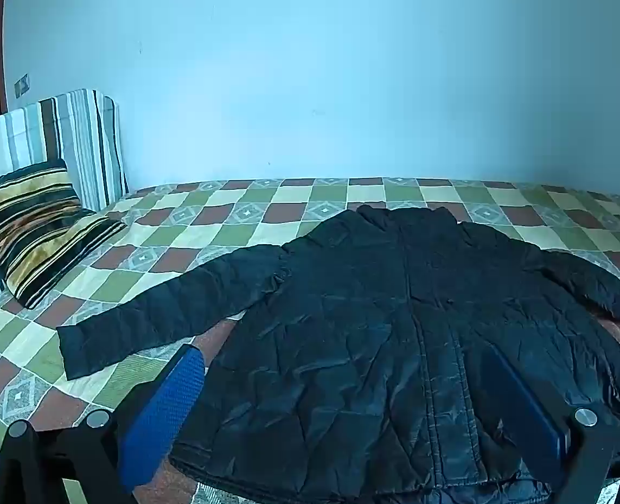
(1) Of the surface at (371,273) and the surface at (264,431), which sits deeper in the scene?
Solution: The surface at (371,273)
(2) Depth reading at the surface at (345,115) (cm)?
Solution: Approx. 93.1 centimetres
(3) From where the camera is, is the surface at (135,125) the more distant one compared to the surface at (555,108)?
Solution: Yes
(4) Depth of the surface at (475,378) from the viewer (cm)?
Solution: Approx. 31.3 centimetres
